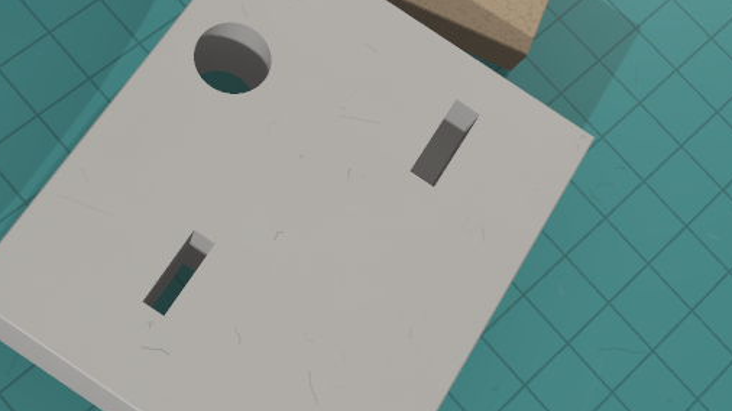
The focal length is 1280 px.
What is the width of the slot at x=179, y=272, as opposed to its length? around 7 mm
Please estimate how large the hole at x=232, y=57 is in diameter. around 22 mm
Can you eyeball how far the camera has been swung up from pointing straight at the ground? around 22°
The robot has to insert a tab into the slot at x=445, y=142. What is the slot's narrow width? around 8 mm
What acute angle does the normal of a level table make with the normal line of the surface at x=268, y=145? around 0°
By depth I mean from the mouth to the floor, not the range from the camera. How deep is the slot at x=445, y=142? around 15 mm
